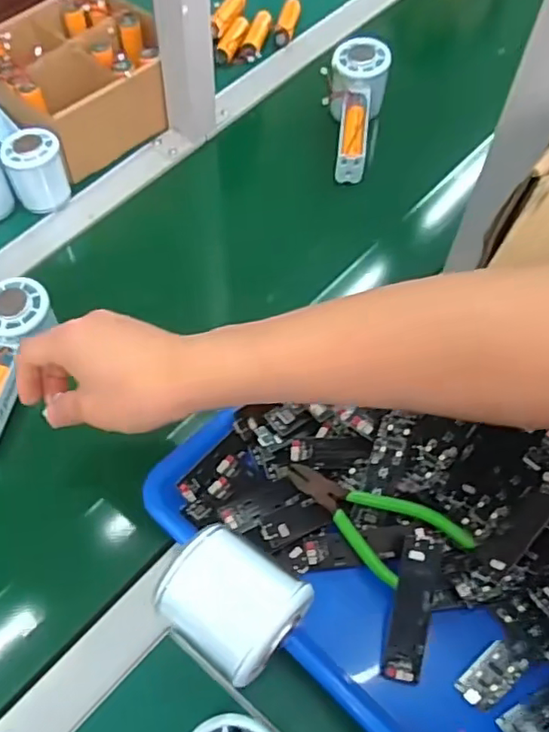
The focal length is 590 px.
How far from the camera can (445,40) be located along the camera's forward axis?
160.1cm

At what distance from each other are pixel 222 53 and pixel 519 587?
0.684 m

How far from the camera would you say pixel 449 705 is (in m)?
0.346

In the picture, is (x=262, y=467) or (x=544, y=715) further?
(x=262, y=467)

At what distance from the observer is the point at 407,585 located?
1.232 ft

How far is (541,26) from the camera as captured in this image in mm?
421

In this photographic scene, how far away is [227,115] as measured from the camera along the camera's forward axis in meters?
0.729

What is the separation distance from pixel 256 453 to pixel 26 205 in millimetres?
386

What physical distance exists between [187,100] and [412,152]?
3.947ft

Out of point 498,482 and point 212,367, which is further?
point 498,482

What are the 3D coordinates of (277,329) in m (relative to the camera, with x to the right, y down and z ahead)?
(0.000, -0.017, 0.334)

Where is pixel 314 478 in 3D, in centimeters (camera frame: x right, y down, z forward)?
(2.8, 8.3, 41.7)

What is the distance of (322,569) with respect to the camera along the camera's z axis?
0.397 m

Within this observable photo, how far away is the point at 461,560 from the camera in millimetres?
394

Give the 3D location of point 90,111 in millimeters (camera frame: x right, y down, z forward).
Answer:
(-184, -242, 615)

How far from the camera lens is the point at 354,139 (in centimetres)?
66.4

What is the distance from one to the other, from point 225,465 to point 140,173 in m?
0.377

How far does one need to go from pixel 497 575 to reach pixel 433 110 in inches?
60.25

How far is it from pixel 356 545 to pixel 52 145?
0.480 m

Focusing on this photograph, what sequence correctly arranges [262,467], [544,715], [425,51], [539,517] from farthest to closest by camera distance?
[425,51]
[262,467]
[539,517]
[544,715]

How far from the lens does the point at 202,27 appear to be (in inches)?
24.61

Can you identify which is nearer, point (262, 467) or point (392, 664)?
point (392, 664)

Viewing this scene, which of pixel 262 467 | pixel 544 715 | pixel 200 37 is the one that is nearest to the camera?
pixel 544 715
